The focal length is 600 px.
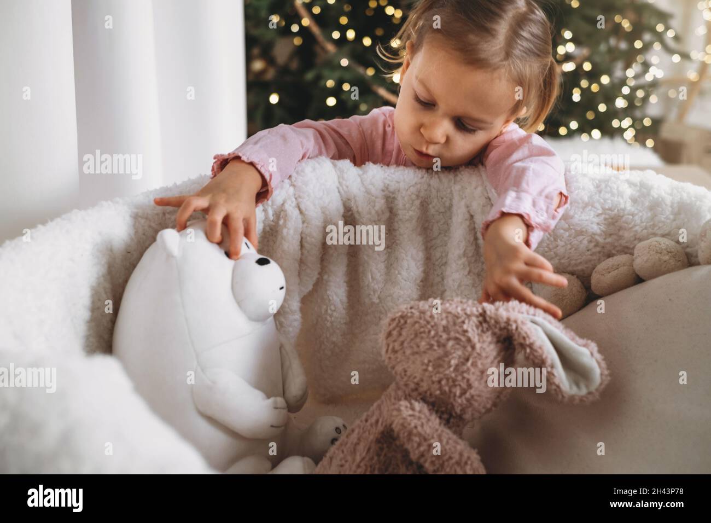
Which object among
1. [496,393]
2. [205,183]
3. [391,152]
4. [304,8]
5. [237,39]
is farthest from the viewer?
[304,8]

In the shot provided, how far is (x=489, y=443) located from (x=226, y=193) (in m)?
0.43

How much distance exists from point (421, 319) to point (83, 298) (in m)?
0.38

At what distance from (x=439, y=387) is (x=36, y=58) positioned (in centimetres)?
69

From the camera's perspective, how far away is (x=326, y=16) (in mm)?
2268

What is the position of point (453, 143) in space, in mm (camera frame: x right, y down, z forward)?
(142, -170, 864)

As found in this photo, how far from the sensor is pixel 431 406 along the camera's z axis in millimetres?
600

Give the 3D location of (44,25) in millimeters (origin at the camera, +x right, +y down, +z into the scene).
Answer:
(-418, -317, 804)

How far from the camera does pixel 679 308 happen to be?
27.0 inches

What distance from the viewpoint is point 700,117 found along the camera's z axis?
3.37 meters

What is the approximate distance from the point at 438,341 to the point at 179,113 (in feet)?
3.17

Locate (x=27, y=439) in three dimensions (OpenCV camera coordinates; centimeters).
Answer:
(-26, 14, 48)

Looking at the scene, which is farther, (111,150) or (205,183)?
(111,150)

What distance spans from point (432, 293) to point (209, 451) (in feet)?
1.31

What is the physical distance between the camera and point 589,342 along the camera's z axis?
63 cm

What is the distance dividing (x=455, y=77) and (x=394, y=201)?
0.19 meters

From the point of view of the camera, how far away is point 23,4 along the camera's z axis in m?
0.79

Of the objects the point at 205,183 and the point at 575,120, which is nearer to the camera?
the point at 205,183

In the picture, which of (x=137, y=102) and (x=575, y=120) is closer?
(x=137, y=102)

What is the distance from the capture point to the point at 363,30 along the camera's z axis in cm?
227

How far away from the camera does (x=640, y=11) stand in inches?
97.9

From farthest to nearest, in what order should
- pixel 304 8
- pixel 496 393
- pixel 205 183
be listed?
1. pixel 304 8
2. pixel 205 183
3. pixel 496 393

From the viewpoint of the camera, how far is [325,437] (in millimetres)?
707
